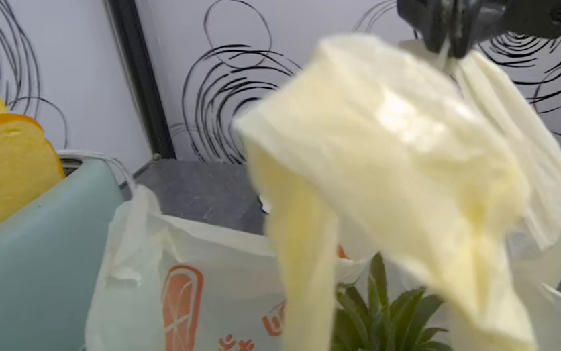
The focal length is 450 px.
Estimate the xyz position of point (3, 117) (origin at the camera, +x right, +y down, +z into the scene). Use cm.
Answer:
(-24.1, -5.2, 49.5)

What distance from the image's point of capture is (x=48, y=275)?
1.676ft

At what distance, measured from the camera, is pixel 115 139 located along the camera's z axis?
0.906 metres

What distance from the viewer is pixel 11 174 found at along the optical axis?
501mm

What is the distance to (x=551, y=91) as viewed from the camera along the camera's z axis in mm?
636

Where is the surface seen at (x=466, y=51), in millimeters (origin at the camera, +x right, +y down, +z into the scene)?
(49, -31, 111)

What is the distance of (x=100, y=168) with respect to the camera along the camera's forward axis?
1.878ft

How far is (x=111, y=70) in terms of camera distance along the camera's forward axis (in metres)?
0.887

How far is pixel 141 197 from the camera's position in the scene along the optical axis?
7.98 inches

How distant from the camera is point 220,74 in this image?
874 millimetres

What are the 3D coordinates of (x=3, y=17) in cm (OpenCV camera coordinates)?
(-35.7, -20.3, 72.4)

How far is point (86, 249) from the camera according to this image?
0.548 m
